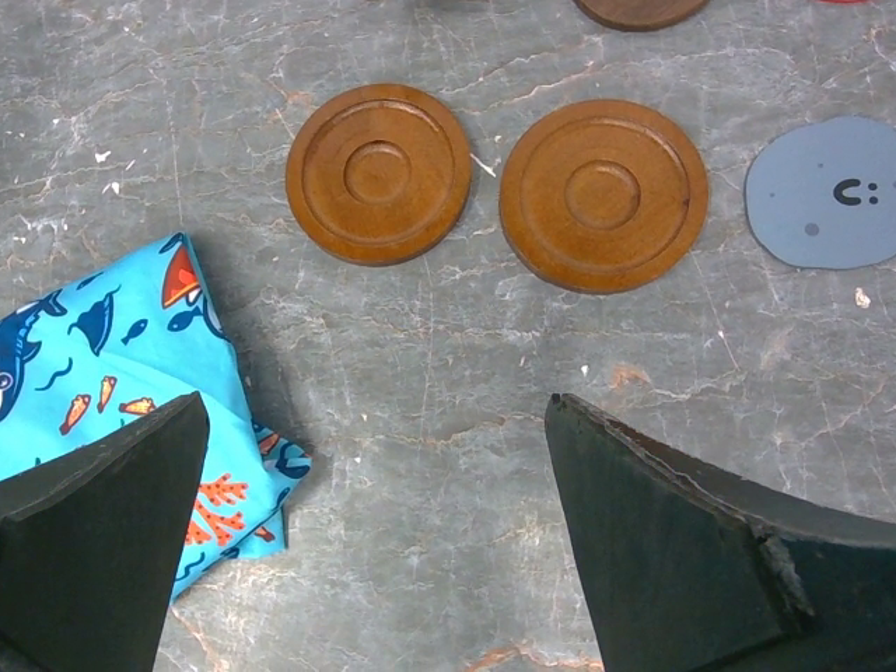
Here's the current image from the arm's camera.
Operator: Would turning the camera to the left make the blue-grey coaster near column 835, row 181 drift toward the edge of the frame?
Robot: yes
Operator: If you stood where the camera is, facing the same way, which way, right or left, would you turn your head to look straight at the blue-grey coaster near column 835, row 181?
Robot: right
